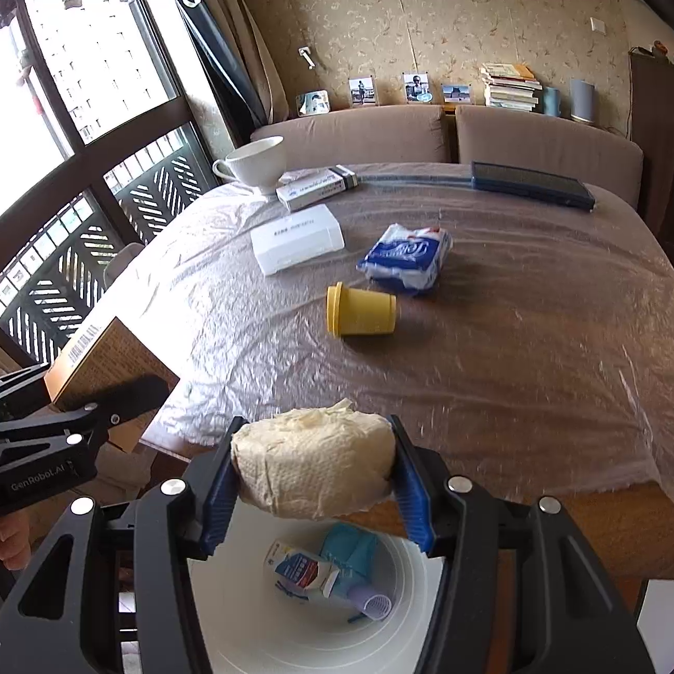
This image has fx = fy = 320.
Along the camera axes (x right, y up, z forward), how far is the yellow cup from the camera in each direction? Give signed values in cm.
[2.3, 2.2, 19.3]
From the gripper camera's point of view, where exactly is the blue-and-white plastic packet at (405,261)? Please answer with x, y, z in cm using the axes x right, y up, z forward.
[6.1, 6.0, 20.7]
